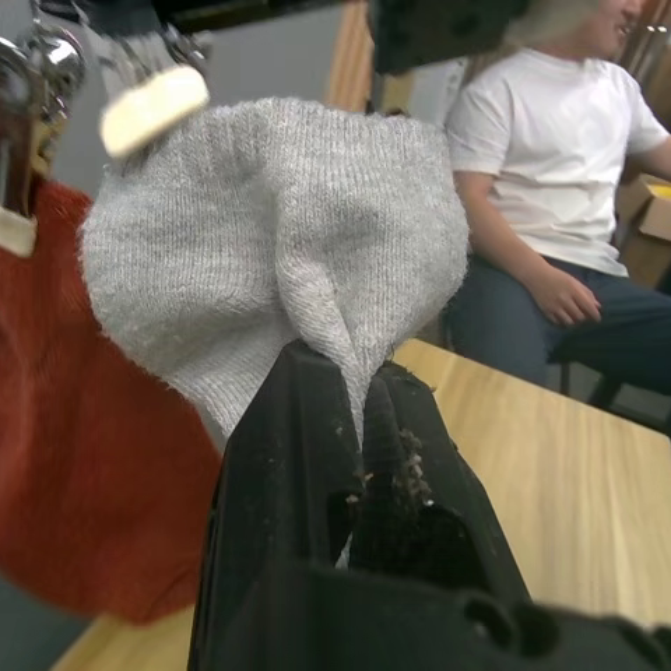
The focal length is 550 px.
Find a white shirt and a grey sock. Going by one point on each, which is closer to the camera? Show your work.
White shirt: pixel (547, 125), depth ≈ 97.1 cm
Grey sock: pixel (277, 222), depth ≈ 9.4 cm
Comparison: 9.4 < 97.1
Closer to the camera: grey sock
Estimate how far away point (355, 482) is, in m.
0.063
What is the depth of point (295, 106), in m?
0.097
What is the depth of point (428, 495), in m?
0.063
